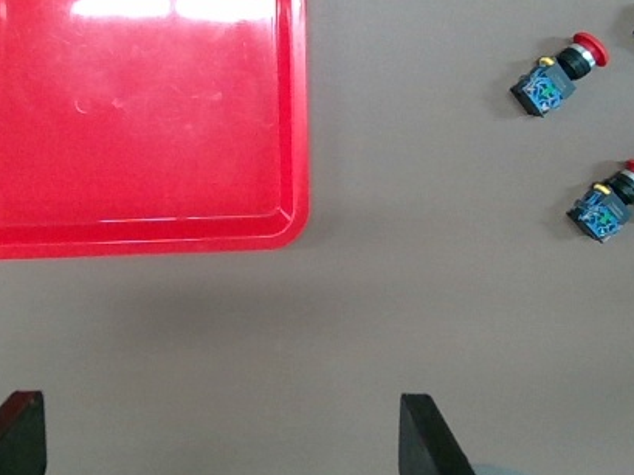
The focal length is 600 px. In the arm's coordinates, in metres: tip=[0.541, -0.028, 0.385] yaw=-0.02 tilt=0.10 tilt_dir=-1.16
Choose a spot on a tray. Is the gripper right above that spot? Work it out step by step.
Tray: at (107, 90)
Going straight down, the gripper lands at: (233, 169)
Error right in the image ≈ -0.111 m
Error up in the image ≈ 0.075 m
Image right, in the arm's axes = (cos(yaw), sin(yaw)) = (cos(-0.02), sin(-0.02)) = (1.000, -0.020)
Image up, in the arm's axes = (-sin(yaw), cos(yaw)) = (0.020, 1.000)
Move = error right × image right + error up × image up = -0.111 × (1.000, -0.020) + 0.075 × (0.020, 1.000) = (-0.110, 0.077) m
Target = tip + move = (0.541, -0.028) + (-0.110, 0.077) = (0.431, 0.049) m
Length of the move = √((-0.110)² + 0.077²) = 0.134 m
Lined up (within 0.02 m)? 0.134 ≥ 0.02, so no
